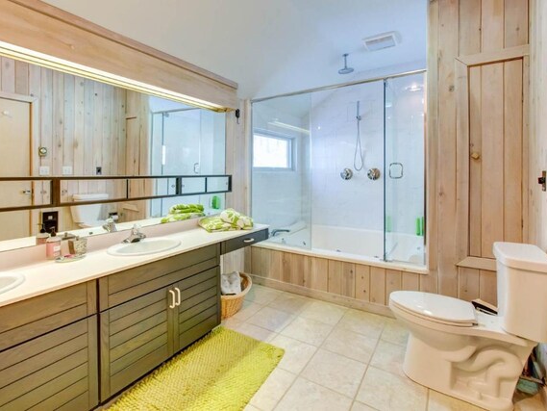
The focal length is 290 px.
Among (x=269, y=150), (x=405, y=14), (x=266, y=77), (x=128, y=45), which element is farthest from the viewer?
(x=269, y=150)

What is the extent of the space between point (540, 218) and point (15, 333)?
2.70 metres

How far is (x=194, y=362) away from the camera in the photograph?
1.90 meters

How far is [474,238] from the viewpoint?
2220 millimetres

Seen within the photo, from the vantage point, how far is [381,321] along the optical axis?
2.51 metres

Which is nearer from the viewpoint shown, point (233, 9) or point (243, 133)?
point (233, 9)

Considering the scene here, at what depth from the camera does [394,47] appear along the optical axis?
3060mm

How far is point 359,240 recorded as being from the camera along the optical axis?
3.78 metres

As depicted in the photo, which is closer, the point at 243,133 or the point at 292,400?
the point at 292,400

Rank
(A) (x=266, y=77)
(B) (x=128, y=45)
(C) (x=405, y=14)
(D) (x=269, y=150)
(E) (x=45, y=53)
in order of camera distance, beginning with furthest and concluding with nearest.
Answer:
(D) (x=269, y=150)
(A) (x=266, y=77)
(C) (x=405, y=14)
(B) (x=128, y=45)
(E) (x=45, y=53)

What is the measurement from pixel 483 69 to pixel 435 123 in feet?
1.44

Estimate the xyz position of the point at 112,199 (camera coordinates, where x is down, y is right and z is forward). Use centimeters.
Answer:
(-4, -112, 200)

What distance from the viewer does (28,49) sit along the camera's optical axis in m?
1.40

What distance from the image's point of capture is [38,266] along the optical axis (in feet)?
4.85

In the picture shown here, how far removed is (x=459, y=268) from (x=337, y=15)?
225 centimetres

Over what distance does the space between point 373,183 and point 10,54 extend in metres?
3.50

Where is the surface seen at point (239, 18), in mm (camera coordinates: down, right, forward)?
(-1460, -267, 2289)

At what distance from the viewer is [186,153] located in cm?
259

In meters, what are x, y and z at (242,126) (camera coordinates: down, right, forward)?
(-0.87, -0.34, 3.22)

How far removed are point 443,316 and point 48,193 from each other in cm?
233

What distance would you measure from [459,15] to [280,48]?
143 cm

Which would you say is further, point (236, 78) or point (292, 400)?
point (236, 78)

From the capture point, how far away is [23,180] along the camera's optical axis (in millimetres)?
1516
